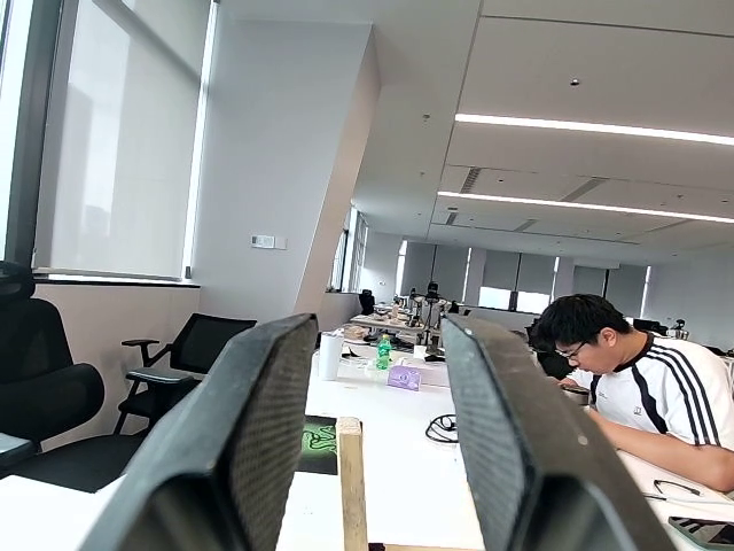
distance camera to point (548,494): 0.05m
point (69,356) camera range: 1.39m
point (104,264) distance from point (16,533): 1.93m
distance camera to point (104,264): 1.94m
camera-to-point (95,380) distance: 1.34m
